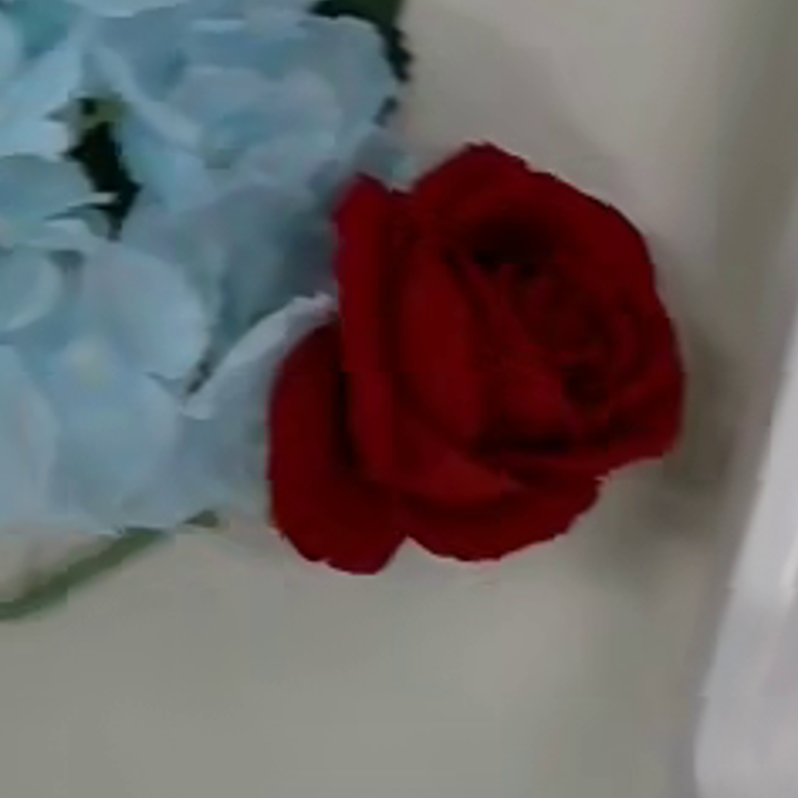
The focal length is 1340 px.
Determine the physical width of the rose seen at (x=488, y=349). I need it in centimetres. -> 7.9
